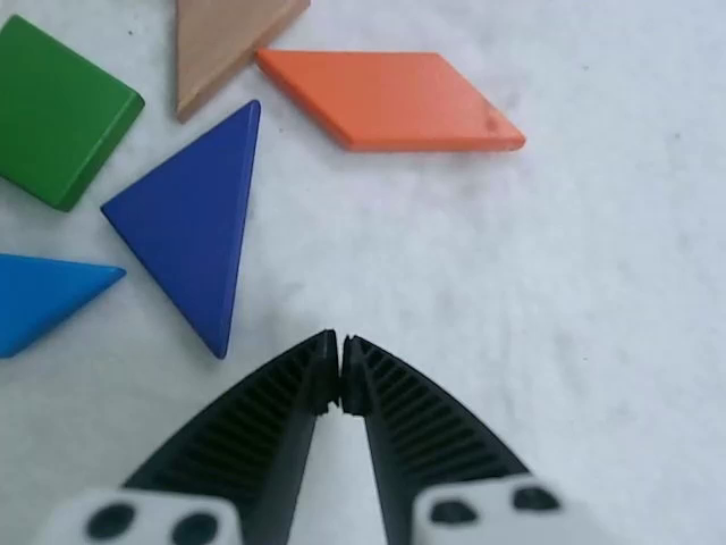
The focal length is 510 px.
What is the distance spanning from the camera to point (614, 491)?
0.138 meters

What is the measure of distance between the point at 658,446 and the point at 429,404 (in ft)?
0.269

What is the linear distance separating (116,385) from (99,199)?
4.7 cm

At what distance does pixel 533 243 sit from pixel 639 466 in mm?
66

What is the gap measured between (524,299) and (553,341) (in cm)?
1.3

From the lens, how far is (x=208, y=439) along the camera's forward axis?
3.45 inches

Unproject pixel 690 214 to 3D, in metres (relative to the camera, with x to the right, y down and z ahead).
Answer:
(0.091, -0.014, 0.141)

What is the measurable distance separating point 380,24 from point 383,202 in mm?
48

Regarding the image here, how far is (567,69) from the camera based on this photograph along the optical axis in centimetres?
14.1

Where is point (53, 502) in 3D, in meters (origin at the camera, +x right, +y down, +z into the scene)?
(-0.073, 0.057, 0.125)

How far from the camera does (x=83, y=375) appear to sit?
0.128 metres

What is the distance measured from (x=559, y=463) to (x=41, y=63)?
0.164 m

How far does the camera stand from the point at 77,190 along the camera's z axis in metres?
0.125

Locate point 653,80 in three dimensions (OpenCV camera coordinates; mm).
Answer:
(82, -51, 143)

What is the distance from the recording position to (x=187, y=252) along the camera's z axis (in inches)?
5.03

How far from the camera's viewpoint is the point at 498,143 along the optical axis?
137 millimetres

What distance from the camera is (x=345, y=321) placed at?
13.4 centimetres

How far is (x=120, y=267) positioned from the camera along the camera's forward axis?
0.130m
